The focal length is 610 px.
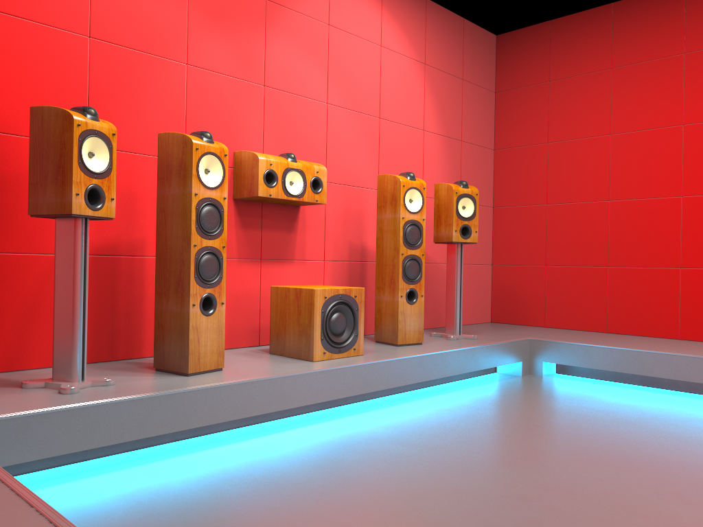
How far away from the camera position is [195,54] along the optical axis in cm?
318

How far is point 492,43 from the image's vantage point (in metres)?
5.26

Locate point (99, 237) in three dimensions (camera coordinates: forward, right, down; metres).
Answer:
(2.84, -1.17, -0.12)

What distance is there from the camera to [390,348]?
3533mm

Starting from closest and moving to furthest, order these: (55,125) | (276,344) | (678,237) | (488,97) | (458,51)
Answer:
(55,125)
(276,344)
(678,237)
(458,51)
(488,97)

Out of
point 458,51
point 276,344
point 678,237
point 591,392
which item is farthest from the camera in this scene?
point 458,51

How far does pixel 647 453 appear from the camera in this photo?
2424 mm

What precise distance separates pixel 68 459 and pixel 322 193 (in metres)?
1.94

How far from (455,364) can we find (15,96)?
8.49 ft

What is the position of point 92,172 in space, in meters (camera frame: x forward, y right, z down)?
(2.25, -0.96, -0.34)

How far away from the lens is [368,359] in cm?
308

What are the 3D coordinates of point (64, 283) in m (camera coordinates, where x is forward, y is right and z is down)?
(2.29, -1.08, 0.07)

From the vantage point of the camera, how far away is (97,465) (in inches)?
85.1

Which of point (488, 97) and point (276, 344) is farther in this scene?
point (488, 97)

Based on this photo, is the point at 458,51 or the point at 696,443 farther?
the point at 458,51

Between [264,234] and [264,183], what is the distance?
0.39 m

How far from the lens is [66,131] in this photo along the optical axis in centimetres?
219

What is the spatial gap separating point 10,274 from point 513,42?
4.30 metres

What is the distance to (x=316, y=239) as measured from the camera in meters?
3.81

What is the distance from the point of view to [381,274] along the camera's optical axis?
374 centimetres

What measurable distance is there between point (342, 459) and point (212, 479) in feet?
1.63

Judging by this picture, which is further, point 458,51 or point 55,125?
point 458,51

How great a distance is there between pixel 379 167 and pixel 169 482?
273 cm
